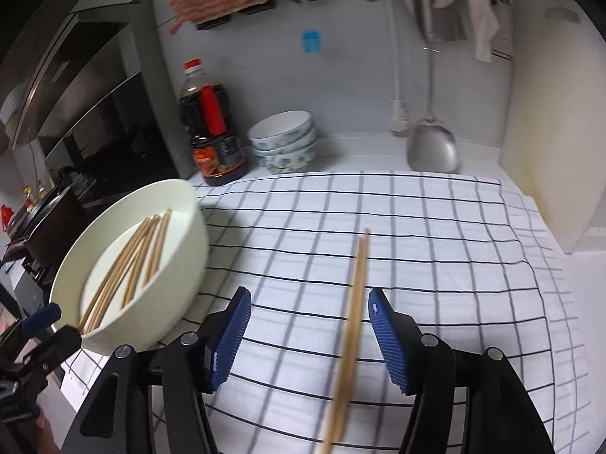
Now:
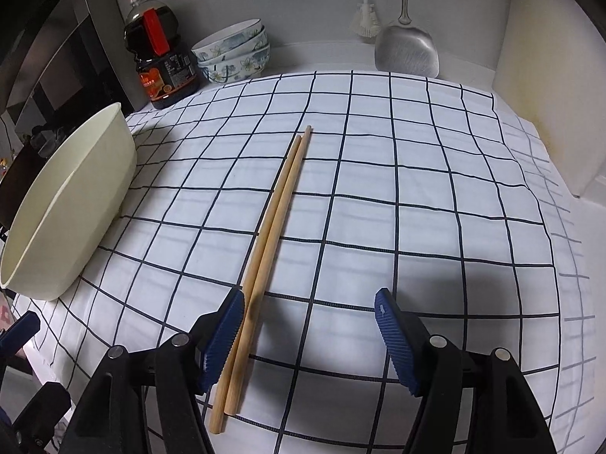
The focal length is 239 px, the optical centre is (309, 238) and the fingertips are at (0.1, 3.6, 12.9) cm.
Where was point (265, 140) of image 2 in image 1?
[331, 238]
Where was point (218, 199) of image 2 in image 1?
[304, 289]
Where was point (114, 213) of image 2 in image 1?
[197, 290]
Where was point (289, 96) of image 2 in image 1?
[342, 195]
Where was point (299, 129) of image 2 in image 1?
[358, 230]
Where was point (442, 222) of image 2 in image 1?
[466, 301]
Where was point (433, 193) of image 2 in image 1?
[460, 280]
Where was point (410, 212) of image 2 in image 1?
[445, 297]
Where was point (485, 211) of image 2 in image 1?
[495, 288]
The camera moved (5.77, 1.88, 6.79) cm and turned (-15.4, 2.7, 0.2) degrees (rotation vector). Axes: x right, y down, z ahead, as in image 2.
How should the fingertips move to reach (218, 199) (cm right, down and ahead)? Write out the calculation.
In image 1: (304, 289)
Lens distortion: too large to triangulate
Depth by eye ~ 18.3 cm
Right of the camera ~ -7.4 cm
Down from the camera ~ -3.2 cm
From the fingertips = (right, down, depth) - fingertips = (-7.4, -3.2, 18.3) - (0.1, 3.6, 12.9) = (-7.5, -6.8, 5.4) cm
Between the fingers? no
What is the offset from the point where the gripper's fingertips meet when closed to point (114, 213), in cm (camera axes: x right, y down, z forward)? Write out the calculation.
In image 1: (197, 290)
Lens distortion: too large to triangulate
Depth by eye ~ 18.2 cm
Right of the camera ~ -19.9 cm
Down from the camera ~ -2.5 cm
From the fingertips = (right, down, depth) - fingertips = (-19.9, -2.5, 18.2) - (0.1, 3.6, 12.9) = (-20.0, -6.1, 5.3) cm
Between the fingers? no
